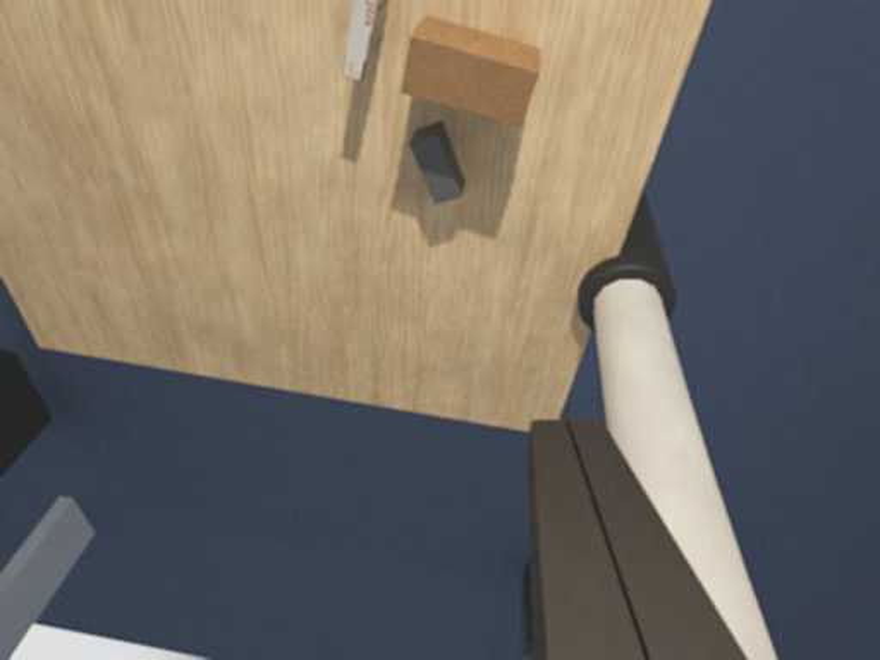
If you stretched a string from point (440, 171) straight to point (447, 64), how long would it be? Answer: 3.8 inches.
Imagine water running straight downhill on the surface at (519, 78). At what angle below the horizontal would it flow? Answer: 1 degree.
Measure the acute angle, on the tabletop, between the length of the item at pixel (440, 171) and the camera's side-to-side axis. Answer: 68 degrees.
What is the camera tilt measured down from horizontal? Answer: 49 degrees.
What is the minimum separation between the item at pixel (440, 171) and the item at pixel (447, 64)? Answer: 1.3 inches.
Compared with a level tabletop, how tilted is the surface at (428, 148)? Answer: 1 degree.
